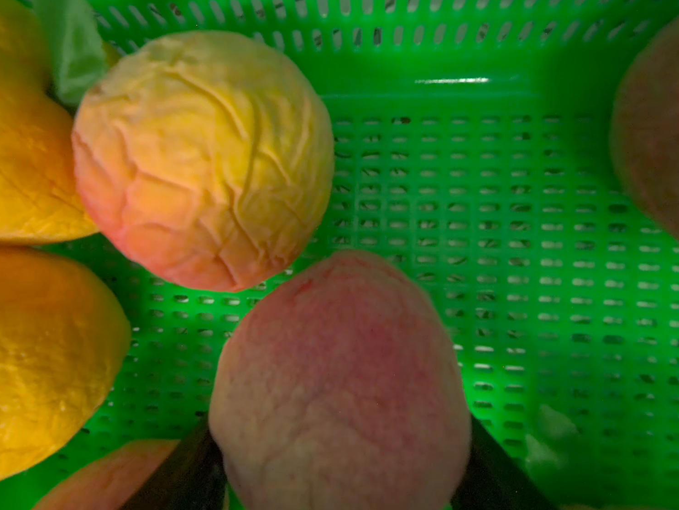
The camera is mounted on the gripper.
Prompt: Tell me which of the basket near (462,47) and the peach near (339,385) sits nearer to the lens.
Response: the peach

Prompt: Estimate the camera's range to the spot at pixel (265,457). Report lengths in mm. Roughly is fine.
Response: 65 millimetres

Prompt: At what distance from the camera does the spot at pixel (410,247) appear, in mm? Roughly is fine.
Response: 122 millimetres

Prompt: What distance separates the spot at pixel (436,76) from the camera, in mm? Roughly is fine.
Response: 117 millimetres

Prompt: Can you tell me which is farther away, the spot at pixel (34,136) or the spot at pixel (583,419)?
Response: the spot at pixel (583,419)

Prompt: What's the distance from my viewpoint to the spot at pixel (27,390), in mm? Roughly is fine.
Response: 84 millimetres

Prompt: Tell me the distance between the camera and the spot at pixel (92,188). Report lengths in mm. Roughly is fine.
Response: 70 millimetres

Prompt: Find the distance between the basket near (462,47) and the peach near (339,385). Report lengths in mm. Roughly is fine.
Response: 114 millimetres

